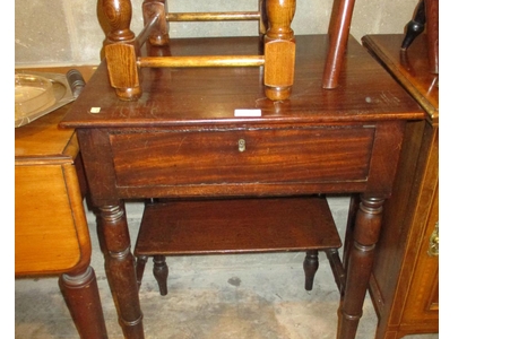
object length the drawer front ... 42.4 cm
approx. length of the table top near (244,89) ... 55.4 cm
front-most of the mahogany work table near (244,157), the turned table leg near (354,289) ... the mahogany work table
